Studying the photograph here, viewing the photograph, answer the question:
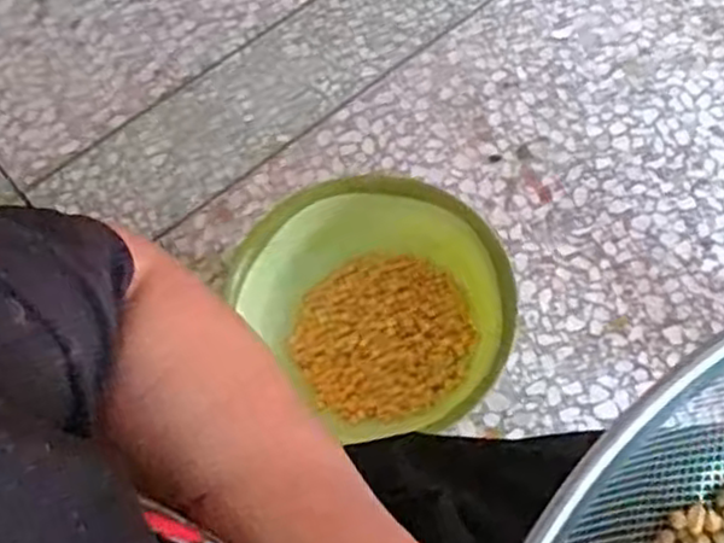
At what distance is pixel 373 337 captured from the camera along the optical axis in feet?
2.768

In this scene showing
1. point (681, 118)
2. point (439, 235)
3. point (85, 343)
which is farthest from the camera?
point (681, 118)

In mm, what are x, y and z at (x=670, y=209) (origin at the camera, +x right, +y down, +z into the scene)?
(335, -67, 881)

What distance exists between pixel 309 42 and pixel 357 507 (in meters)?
0.790

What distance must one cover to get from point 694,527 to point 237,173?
0.691 meters

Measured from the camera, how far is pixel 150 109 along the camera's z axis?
0.993 meters

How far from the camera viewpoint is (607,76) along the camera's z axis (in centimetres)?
95.8

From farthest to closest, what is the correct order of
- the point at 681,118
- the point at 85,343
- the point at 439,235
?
1. the point at 681,118
2. the point at 439,235
3. the point at 85,343

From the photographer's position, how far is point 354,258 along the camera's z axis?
865 mm

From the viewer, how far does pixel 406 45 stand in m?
0.996

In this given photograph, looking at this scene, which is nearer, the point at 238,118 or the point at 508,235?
the point at 508,235

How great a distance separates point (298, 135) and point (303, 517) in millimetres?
687

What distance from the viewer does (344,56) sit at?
100.0cm

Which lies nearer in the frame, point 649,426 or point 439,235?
point 649,426

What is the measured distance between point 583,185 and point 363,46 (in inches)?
12.35

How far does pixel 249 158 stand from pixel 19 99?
280 mm

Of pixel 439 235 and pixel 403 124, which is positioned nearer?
pixel 439 235

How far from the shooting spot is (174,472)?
330 mm

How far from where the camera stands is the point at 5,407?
0.791ft

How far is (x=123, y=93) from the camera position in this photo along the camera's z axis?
1.008 meters

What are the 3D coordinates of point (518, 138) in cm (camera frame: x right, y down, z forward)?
(17.7, -15.1, 93.5)

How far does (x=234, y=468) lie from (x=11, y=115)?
2.612 feet

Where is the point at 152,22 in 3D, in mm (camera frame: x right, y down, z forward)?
(-251, -303, 1050)
